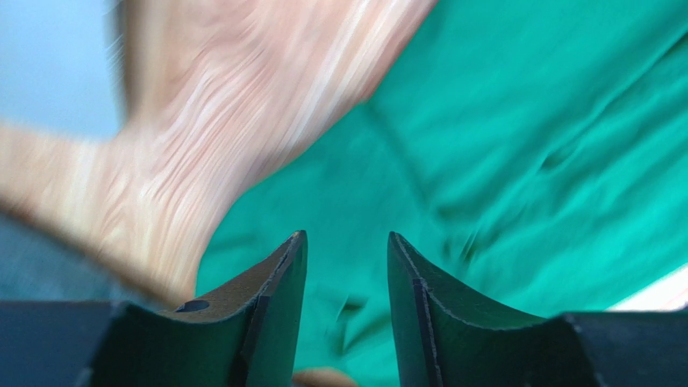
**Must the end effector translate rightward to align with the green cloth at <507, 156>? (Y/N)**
Y

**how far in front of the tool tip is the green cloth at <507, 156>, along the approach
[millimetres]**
63

